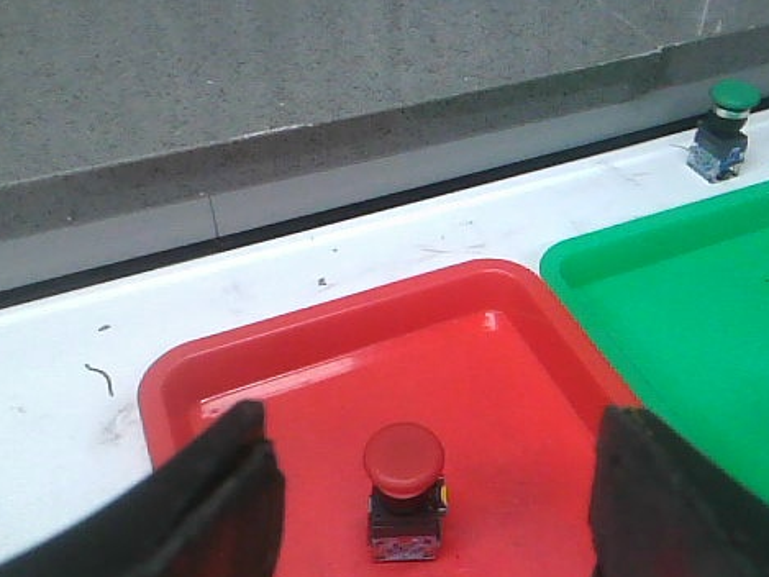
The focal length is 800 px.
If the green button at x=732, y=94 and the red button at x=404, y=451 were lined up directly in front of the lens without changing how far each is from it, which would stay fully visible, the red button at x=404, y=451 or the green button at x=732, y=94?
the red button
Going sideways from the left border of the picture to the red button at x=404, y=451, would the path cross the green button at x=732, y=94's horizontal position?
no
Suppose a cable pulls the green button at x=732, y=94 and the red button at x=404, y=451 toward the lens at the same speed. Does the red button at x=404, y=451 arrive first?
yes
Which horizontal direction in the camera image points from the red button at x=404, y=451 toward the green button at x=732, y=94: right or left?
right
